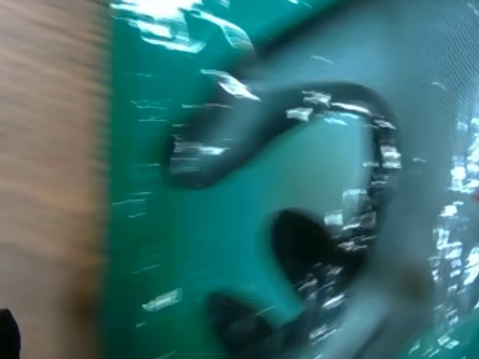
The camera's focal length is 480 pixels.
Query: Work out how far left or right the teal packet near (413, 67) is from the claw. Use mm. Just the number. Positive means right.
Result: 38
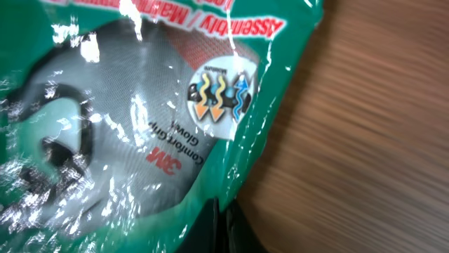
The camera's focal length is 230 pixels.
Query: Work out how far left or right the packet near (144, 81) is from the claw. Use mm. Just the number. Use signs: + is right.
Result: -34
